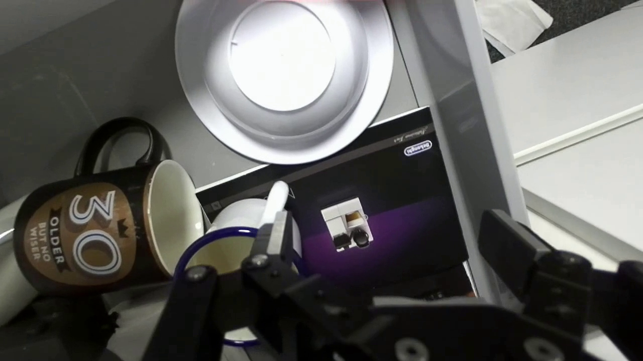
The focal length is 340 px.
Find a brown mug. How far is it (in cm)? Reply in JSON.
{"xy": [108, 226], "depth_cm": 21.4}
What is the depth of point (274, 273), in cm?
10.7
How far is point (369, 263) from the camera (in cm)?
32.2
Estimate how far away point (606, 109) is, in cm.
37.1
